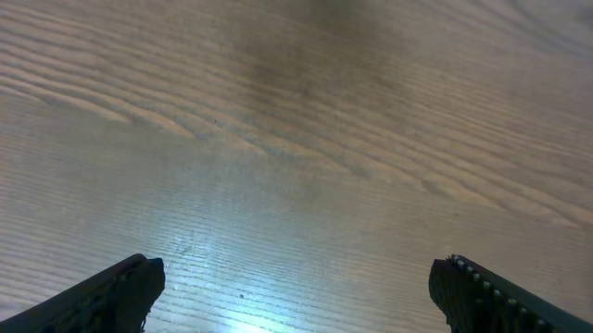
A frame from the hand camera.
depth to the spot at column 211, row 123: 29.4 centimetres
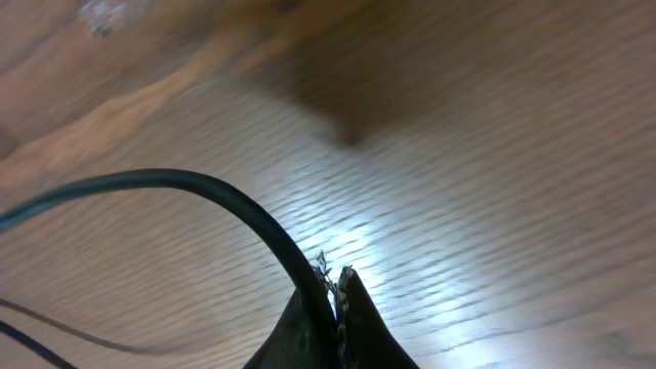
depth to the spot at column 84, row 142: 14.9 centimetres
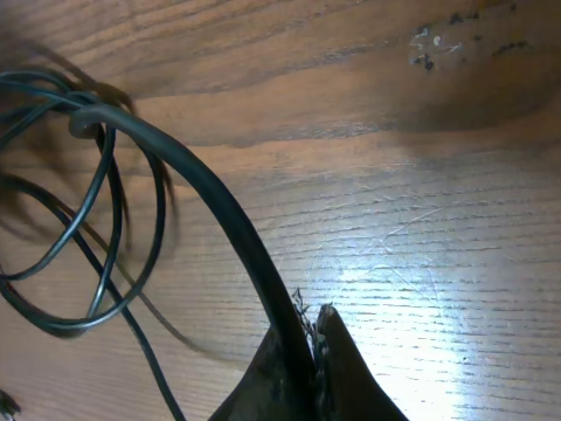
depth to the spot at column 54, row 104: 22.0 centimetres
